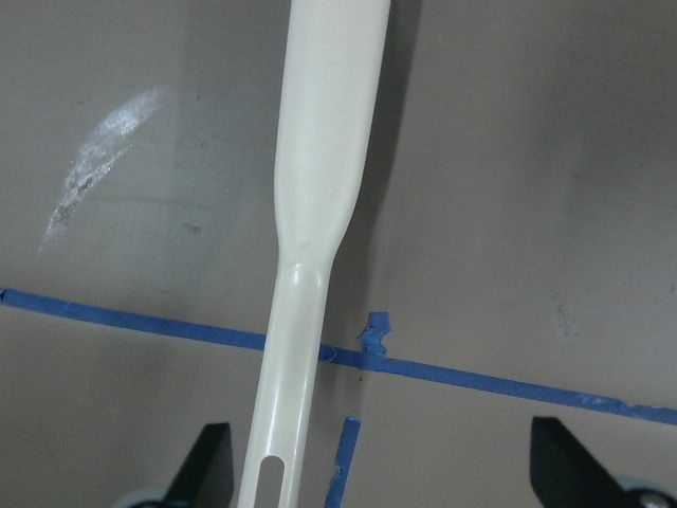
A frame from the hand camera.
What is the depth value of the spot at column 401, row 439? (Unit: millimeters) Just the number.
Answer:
268
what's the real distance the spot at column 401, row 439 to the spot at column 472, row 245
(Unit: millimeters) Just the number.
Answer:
113
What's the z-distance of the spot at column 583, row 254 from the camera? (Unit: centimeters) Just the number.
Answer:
25.1
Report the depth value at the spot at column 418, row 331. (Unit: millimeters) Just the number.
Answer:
254
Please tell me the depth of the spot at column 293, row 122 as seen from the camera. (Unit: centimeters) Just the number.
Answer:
22.0
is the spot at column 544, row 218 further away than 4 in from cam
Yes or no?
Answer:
yes
